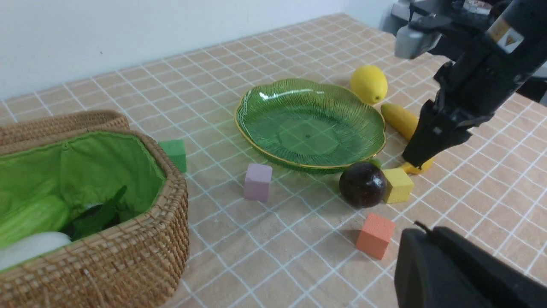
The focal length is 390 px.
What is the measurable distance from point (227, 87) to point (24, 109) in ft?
1.090

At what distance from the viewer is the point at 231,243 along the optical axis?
0.471m

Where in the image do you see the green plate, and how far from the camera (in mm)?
(307,124), 658 mm

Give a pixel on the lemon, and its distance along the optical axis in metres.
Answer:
(369,84), 0.701 metres

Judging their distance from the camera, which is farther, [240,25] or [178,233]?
[240,25]

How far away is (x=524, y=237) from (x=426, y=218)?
12.9 cm

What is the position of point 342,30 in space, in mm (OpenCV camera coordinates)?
(175, -336, 1015)

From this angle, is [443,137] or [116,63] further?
[116,63]

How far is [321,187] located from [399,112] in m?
0.221

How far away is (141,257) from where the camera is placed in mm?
333

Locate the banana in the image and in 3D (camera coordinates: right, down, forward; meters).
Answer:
(400, 119), at (0.209, -0.066, 0.654)

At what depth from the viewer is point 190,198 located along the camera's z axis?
51.0 centimetres

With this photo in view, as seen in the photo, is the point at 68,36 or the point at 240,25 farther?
the point at 240,25

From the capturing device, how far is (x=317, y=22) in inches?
40.68

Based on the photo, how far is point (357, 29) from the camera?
1.034m

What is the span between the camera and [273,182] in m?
0.546

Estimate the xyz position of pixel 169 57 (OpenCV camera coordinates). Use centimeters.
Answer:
(-21.8, -20.6, 79.3)

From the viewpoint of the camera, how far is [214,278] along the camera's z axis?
434mm

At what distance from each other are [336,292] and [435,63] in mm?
699

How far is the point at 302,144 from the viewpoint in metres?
0.615
